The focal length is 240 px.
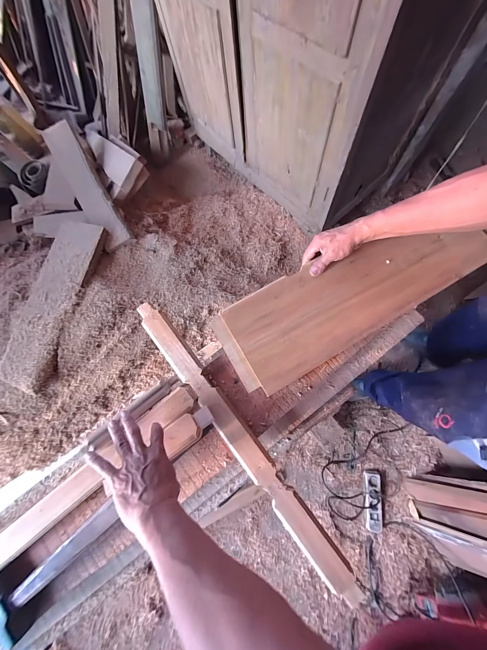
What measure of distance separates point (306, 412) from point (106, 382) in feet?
2.699

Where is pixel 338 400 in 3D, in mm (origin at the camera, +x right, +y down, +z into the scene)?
(222, 176, 565)

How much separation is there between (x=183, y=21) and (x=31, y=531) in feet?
5.305

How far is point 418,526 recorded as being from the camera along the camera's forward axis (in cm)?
100.8

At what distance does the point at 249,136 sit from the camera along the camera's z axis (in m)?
1.012

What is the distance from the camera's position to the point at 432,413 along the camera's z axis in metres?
0.632

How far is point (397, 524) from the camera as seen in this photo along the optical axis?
3.412 feet

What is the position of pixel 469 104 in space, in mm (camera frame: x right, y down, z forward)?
(1103, -1077, 1179)

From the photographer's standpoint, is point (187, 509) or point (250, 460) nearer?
point (250, 460)

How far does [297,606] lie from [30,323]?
5.305 ft

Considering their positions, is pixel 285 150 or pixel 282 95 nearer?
pixel 282 95

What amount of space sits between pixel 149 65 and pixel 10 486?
2013 millimetres

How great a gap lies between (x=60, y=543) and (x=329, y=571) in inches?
19.54

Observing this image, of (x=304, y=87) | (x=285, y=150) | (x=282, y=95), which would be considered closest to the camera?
(x=304, y=87)

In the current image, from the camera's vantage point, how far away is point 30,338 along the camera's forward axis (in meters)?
0.897

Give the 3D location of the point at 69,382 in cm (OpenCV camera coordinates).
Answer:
(-67.4, 22.5, 93.6)

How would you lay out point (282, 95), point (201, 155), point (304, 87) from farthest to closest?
point (201, 155) > point (282, 95) > point (304, 87)

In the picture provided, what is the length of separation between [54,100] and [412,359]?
3.044m

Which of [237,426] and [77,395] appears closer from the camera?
[237,426]

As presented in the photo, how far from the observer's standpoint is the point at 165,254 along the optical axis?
3.571 ft

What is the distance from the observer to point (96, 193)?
3.679 feet

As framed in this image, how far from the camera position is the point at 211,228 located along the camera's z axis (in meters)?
1.228

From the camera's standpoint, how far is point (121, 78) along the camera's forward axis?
1.396 m
